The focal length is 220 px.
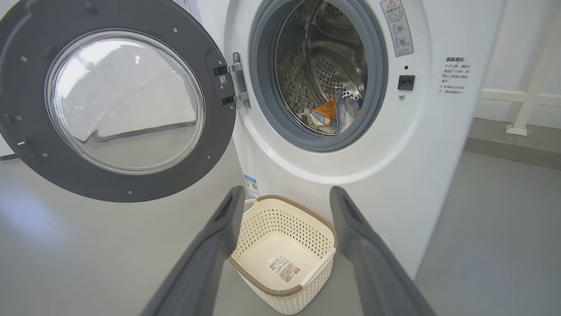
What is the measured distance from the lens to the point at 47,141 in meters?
0.350

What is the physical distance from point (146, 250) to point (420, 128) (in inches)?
30.52

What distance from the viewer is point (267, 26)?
0.430 m

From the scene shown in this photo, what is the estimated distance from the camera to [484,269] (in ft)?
1.501

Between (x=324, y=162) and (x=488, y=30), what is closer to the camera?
(x=488, y=30)

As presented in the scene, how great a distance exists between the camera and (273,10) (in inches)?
15.34

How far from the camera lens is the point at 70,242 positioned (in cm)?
71.8

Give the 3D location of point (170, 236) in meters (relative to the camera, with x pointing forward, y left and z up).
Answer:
(0.688, 0.353, -0.264)

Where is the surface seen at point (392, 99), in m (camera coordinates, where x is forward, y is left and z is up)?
(0.331, -0.176, 0.085)

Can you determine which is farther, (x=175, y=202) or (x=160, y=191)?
(x=175, y=202)

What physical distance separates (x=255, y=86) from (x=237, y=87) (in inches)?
2.00

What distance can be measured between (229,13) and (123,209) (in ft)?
2.708

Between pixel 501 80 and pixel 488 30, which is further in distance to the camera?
pixel 501 80

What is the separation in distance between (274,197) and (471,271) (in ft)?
1.609

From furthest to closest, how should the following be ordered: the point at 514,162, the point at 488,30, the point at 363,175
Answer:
the point at 514,162, the point at 363,175, the point at 488,30

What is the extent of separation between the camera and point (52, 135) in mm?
352

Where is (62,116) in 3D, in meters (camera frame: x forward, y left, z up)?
(0.349, 0.368, 0.065)

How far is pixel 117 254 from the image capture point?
647 mm

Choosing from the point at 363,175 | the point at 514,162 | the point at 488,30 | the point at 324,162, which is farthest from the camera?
the point at 514,162

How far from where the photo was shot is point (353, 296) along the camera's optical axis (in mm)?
456

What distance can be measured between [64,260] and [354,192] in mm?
905

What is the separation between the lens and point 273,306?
415 mm

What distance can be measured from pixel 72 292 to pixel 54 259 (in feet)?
0.664
